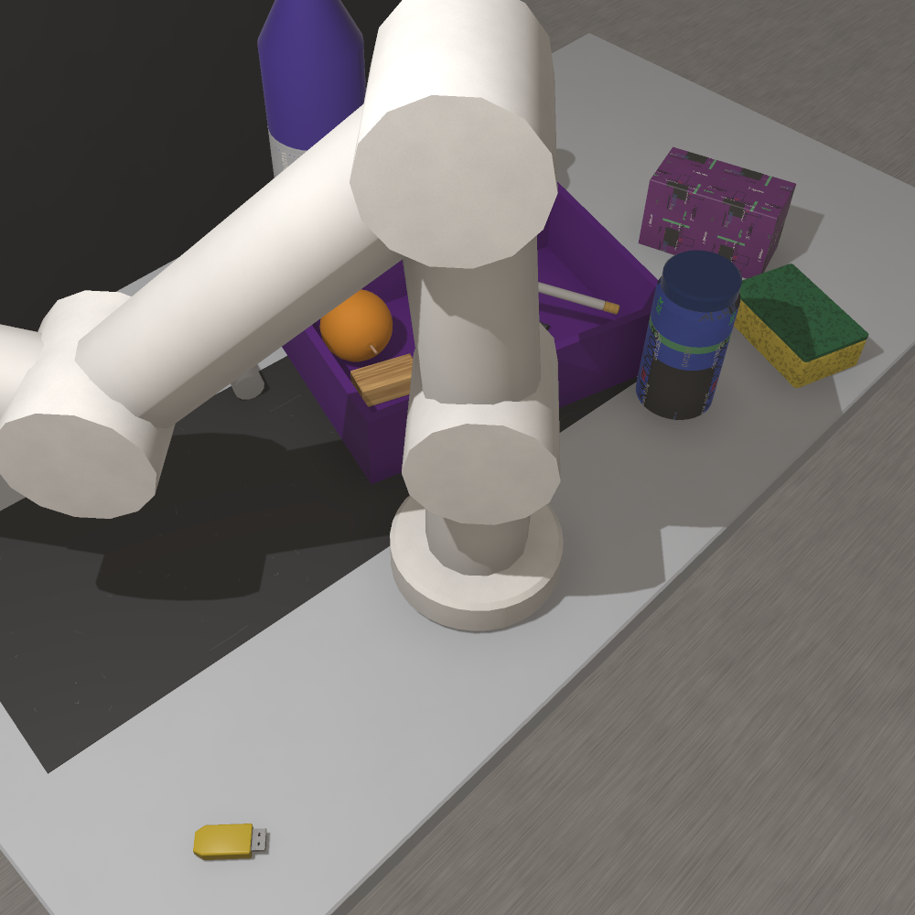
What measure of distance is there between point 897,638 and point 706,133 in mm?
749

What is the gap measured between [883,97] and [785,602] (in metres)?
1.42

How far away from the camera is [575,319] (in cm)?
103.5

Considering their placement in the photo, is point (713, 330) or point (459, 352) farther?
point (713, 330)

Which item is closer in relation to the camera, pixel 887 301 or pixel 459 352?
pixel 459 352

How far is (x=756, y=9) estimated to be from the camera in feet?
8.79

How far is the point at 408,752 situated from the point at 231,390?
38.0cm

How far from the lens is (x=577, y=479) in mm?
913

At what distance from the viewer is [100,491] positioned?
688mm

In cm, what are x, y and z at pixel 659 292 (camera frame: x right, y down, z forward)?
(16.2, -13.3, 88.3)

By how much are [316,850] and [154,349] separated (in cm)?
33.4

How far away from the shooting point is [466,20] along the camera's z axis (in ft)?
1.76

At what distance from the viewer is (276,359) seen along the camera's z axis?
99.8 centimetres

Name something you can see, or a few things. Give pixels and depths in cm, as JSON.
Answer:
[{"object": "jar", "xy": [688, 334], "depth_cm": 87.6}, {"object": "box", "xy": [715, 210], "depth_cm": 104.8}]

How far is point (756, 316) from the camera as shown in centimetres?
100.1

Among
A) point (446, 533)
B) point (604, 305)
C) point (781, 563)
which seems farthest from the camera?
point (781, 563)

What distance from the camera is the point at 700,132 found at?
1.25m

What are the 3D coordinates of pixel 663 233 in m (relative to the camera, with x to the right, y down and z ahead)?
(0.206, -0.223, 1.094)
